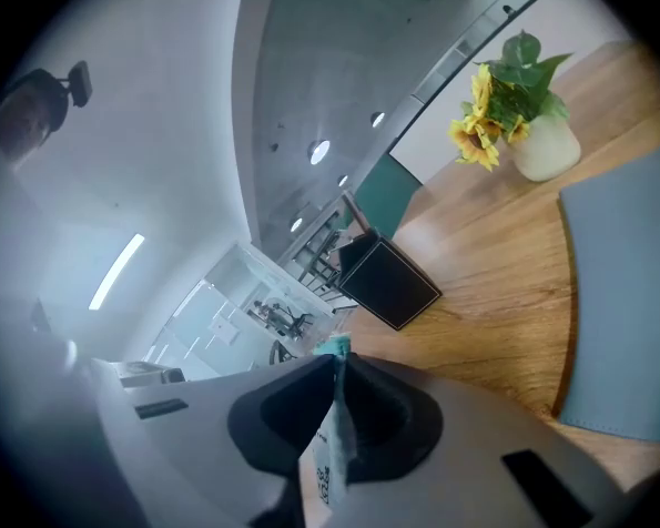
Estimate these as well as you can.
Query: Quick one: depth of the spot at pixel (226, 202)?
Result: About 235.1 centimetres.
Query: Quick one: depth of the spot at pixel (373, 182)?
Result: About 83.6 centimetres.
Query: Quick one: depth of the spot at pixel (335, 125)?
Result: About 356.5 centimetres.
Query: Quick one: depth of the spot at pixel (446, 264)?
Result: About 22.7 centimetres.
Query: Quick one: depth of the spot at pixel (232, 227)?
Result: About 285.8 centimetres.
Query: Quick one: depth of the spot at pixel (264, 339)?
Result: About 256.6 centimetres.
